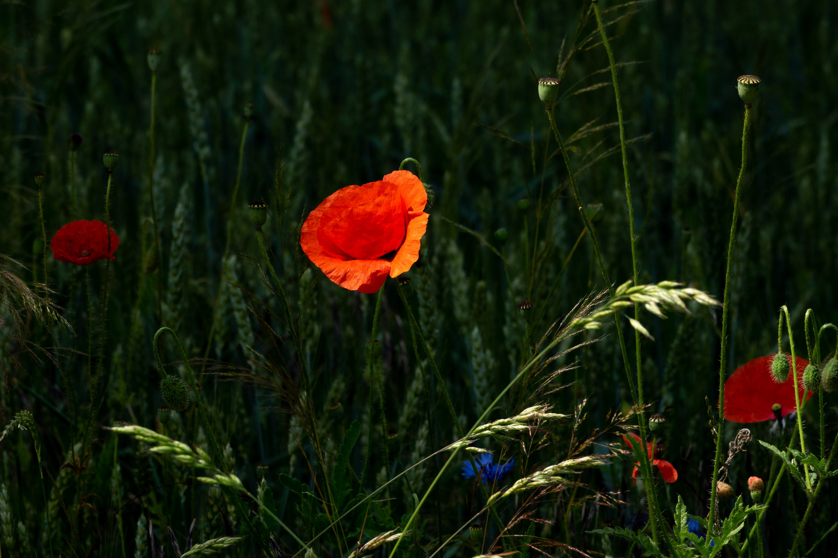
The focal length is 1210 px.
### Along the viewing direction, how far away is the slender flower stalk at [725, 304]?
The range from the camera to the slender flower stalk at [725, 304] is 26.7 inches.

